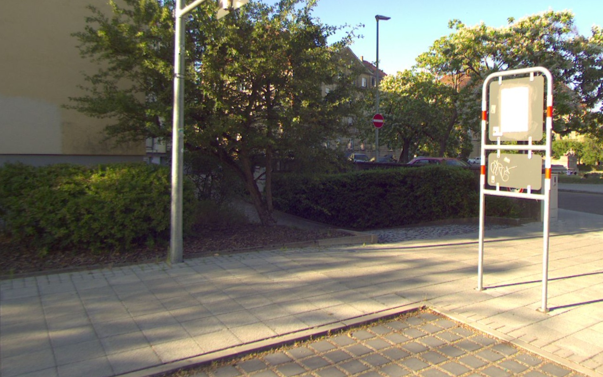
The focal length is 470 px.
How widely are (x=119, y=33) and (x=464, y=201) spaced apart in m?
8.14

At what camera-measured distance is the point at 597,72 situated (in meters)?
25.2

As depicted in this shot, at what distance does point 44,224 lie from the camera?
18.4 ft

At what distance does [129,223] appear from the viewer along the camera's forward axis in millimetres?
5772

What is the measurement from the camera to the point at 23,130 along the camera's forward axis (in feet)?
24.3

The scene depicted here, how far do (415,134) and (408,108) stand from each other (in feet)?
31.0

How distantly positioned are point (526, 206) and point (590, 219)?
1.29 meters

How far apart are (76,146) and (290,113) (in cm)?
371

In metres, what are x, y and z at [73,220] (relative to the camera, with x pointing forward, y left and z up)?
(5.66, 2.63, -0.35)

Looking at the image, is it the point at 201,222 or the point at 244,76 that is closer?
the point at 244,76

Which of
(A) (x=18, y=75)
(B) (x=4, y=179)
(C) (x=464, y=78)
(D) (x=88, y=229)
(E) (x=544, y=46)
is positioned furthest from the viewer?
(C) (x=464, y=78)

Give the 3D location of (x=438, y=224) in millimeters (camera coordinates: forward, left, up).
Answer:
(10069, -2967, -730)

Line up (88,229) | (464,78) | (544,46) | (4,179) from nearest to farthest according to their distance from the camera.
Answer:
(88,229) → (4,179) → (544,46) → (464,78)

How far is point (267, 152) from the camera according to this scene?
26.2ft

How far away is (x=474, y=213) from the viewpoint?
10631 millimetres

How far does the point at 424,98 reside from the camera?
38050mm

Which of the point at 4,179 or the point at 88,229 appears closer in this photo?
the point at 88,229

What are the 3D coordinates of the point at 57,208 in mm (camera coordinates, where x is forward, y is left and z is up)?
(5657, 2818, -213)

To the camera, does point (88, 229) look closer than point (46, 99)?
Yes

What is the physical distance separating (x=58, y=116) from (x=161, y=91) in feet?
7.77

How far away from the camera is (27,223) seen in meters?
6.11

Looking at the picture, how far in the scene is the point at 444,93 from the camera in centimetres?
3732

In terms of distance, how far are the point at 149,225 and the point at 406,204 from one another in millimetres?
8065
